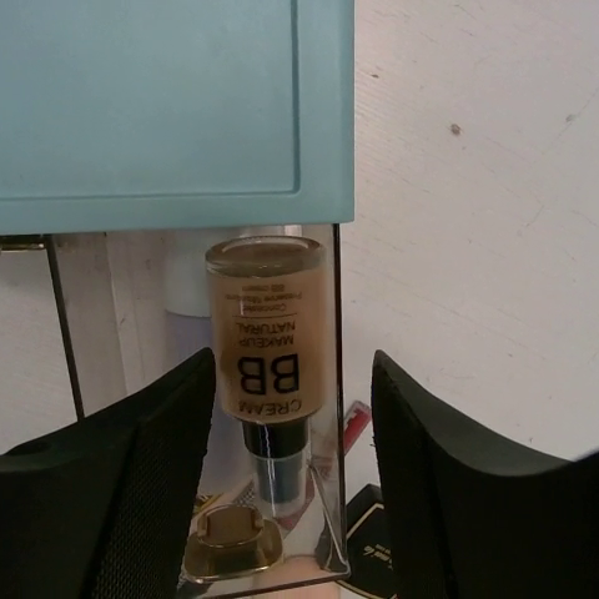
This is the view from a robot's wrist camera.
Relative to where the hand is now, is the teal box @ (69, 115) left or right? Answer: left
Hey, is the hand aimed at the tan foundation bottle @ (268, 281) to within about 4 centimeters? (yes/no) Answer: yes
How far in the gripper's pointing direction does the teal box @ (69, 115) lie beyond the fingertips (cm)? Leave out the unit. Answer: 2.5
